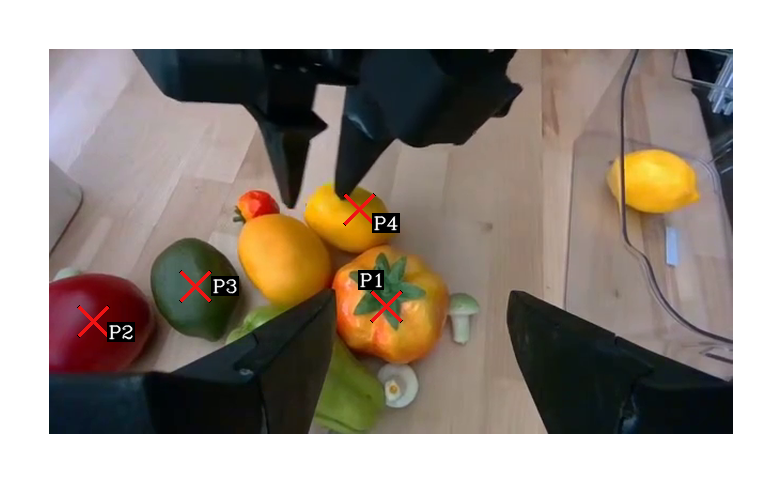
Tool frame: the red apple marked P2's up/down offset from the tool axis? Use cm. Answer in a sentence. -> Seen from the wrist camera, the red apple marked P2 sits off the gripper axis vertically, at 5.9 cm down.
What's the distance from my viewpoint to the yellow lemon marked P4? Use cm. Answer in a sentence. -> The picture puts the yellow lemon marked P4 at a depth of 25.7 cm.
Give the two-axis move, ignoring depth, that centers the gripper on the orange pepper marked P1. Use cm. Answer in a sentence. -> To center the orange pepper marked P1 on the tool axis, the gripper moves 1.5 cm to the left and 5.3 cm down.
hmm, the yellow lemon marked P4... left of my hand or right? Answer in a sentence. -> In this image, the yellow lemon marked P4 sits on the gripper's left.
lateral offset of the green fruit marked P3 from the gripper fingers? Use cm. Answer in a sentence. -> The side-to-side move that centers the gripper on the green fruit marked P3 is 14.1 cm to the left.
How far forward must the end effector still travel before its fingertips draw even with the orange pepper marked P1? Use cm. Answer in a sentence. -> Ignoring sideways offset, the orange pepper marked P1 is ahead of the fingertips along the gripper's axis by 9.1 cm.
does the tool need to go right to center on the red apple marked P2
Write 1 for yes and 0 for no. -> 0
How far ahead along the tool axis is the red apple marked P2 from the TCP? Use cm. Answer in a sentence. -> The approach-axis offset between the TCP and the red apple marked P2 is 8.2 cm.
